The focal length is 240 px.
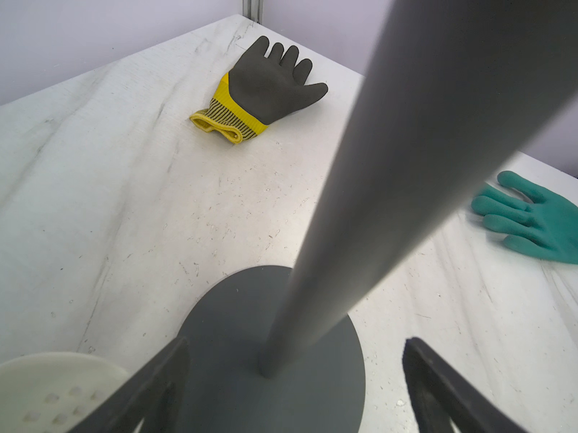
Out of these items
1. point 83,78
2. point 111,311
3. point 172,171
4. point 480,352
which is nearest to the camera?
point 111,311

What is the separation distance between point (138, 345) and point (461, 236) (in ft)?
1.070

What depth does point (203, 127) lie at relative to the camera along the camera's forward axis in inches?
11.68

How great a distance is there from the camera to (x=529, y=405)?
0.190m

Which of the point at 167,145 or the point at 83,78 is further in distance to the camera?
the point at 83,78

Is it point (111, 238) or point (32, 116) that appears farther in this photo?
point (32, 116)

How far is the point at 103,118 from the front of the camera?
0.284m

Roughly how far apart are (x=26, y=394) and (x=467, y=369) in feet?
0.939

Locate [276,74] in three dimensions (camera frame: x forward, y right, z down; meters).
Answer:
(0.331, -0.016, -0.182)

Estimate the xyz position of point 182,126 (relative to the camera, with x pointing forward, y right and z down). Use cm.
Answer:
(29.7, -12.7, -10.1)

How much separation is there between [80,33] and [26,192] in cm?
21.3

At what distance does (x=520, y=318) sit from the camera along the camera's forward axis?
0.230m

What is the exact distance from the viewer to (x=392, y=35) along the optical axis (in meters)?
0.033

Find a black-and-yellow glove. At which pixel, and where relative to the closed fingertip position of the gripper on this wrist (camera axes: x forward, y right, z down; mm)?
[270, 86], offset (224, -29, -210)

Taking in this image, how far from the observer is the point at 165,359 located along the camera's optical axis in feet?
0.269

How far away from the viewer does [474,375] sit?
0.645 ft

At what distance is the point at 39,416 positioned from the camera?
128mm

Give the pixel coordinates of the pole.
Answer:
[409, 149]

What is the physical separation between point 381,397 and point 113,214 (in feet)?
0.860
